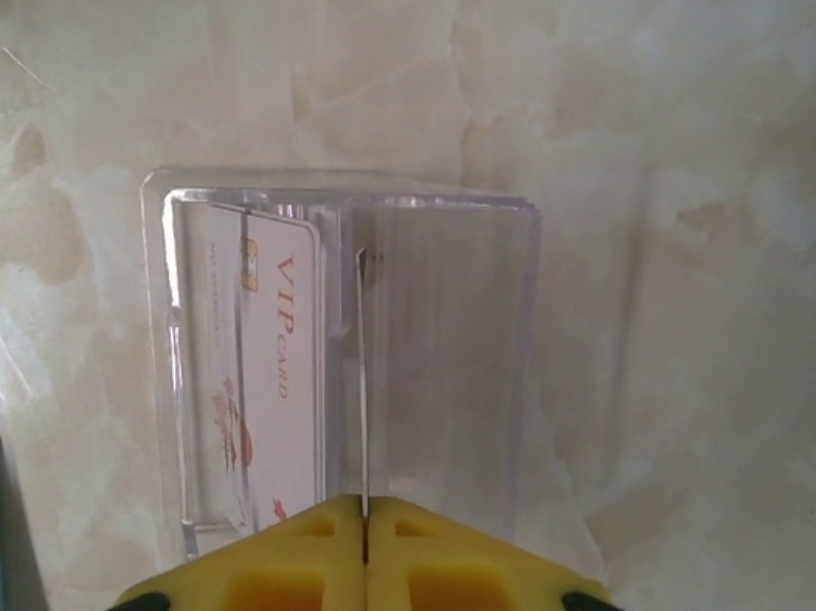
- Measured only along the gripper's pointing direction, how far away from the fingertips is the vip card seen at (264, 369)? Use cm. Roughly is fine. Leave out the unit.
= 4
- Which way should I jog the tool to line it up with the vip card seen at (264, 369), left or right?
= left
